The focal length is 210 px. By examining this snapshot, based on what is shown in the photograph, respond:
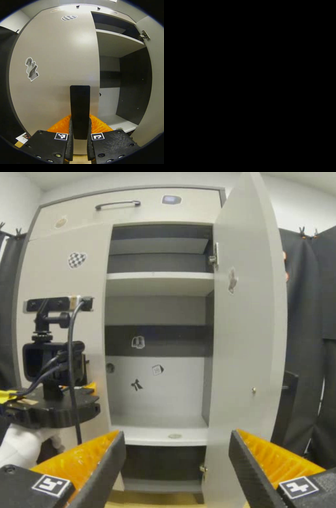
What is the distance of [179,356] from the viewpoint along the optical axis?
21.06 inches

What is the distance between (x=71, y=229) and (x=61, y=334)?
22.5 cm

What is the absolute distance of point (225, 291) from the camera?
247mm

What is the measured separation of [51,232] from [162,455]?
2.048 feet

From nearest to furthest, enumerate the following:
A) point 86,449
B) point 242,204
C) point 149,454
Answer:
1. point 86,449
2. point 242,204
3. point 149,454

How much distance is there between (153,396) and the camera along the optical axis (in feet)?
1.80

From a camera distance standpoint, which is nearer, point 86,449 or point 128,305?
point 86,449

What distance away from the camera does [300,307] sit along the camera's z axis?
685 millimetres

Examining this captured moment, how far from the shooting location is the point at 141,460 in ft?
1.46

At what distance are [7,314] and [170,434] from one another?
627 millimetres

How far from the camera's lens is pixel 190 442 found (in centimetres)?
36.0

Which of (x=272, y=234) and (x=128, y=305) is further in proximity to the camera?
(x=128, y=305)

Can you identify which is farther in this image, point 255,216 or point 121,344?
point 121,344

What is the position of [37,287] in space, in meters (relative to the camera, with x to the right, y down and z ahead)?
(-0.231, -0.109, 0.308)

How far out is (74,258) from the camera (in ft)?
0.99

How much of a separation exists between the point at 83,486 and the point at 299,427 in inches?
37.87

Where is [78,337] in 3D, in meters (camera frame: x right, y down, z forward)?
(-0.139, -0.006, 0.301)

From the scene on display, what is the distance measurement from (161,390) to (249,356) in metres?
0.41

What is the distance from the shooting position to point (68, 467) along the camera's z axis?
0.257 feet

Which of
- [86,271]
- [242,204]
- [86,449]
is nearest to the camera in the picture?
[86,449]

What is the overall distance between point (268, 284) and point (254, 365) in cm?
7.1

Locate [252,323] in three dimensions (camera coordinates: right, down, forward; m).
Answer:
(0.069, -0.016, 0.161)

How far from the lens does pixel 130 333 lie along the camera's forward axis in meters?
0.53
